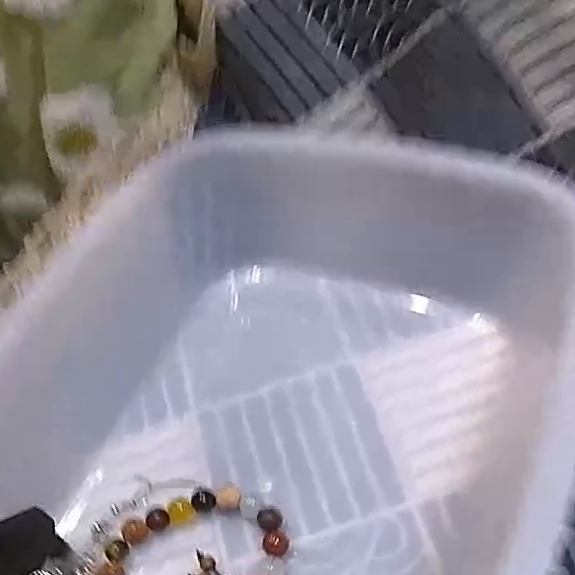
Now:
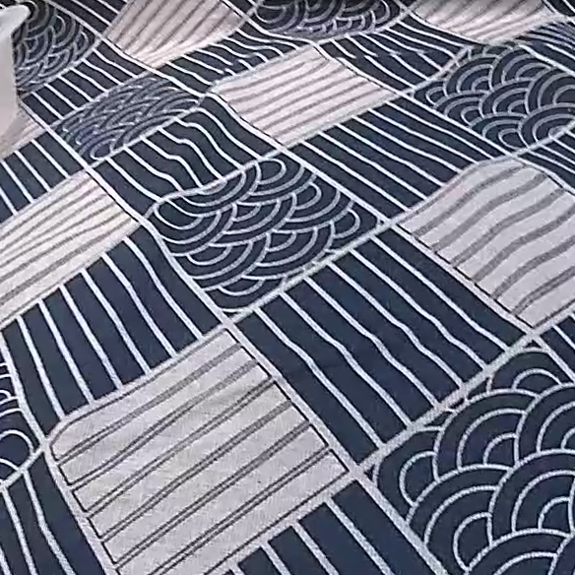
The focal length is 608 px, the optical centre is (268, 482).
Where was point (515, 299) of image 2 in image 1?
out of view
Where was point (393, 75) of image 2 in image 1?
out of view
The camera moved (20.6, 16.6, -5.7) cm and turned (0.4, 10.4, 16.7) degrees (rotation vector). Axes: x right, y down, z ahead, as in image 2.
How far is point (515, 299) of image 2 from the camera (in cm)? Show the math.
Match in image 1: out of view, so can't triangulate
Estimated depth ~ 18.9 cm
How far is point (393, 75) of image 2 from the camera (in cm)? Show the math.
Match in image 1: out of view, so can't triangulate
Estimated depth ~ 26.2 cm
